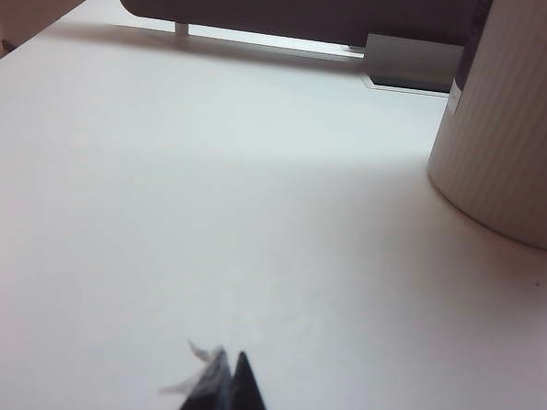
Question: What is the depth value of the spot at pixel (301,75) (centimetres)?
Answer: 65.0cm

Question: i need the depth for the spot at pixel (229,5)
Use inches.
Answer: 27.3in

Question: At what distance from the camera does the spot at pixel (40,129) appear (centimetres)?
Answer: 41.3cm

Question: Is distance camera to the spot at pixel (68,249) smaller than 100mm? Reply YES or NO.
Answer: NO

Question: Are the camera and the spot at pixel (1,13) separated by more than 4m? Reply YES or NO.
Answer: NO

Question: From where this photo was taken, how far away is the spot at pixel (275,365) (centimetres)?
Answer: 23.9cm

